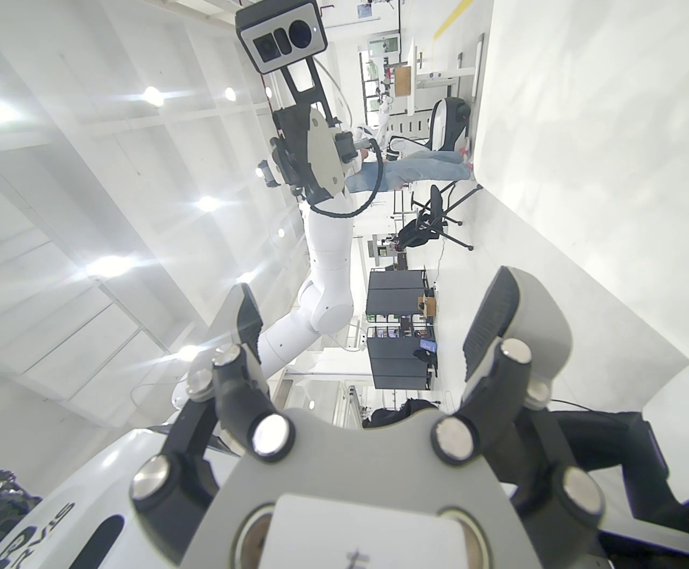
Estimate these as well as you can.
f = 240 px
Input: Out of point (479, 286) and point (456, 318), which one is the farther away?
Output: Point (456, 318)
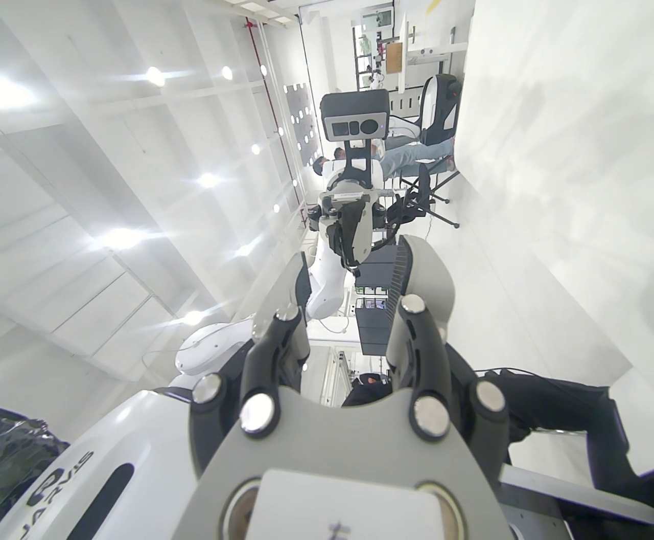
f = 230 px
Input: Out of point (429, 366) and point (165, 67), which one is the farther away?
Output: Point (165, 67)
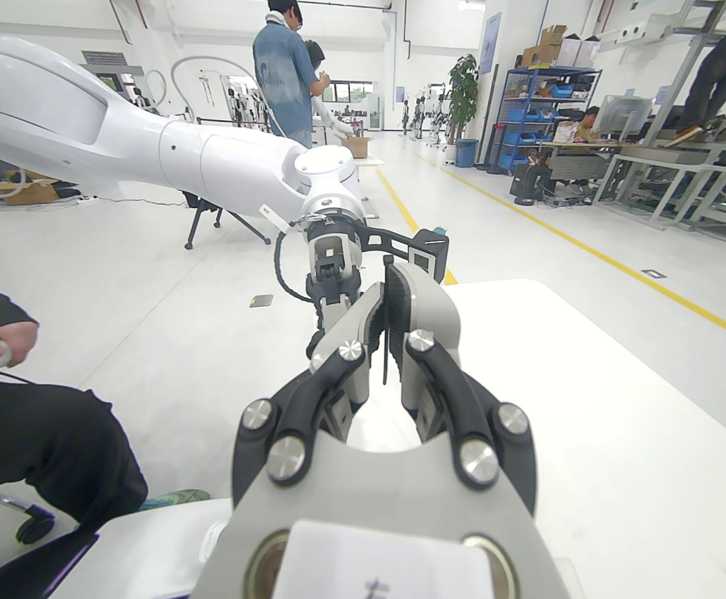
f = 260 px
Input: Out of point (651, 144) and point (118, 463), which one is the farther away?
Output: Point (651, 144)
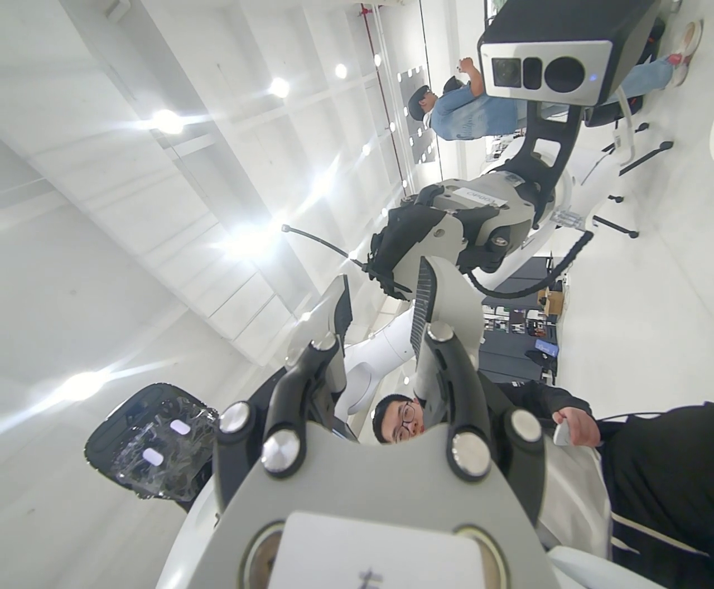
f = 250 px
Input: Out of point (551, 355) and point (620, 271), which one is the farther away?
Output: Point (551, 355)
